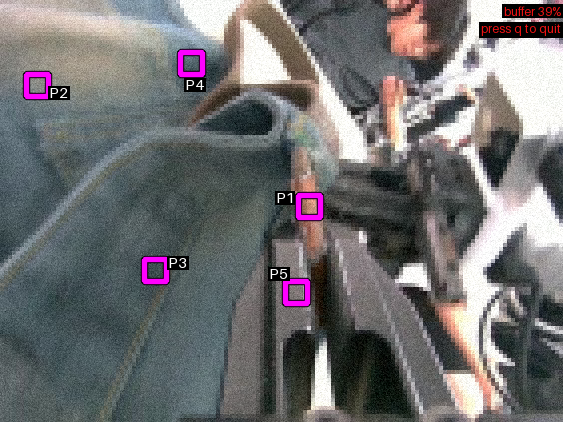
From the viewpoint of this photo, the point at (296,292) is 0.065 meters away.
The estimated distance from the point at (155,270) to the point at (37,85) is 0.083 meters.
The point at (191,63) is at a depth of 0.212 meters.
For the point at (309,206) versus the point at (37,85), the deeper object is the point at (37,85).
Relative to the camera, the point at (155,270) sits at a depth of 0.135 meters.
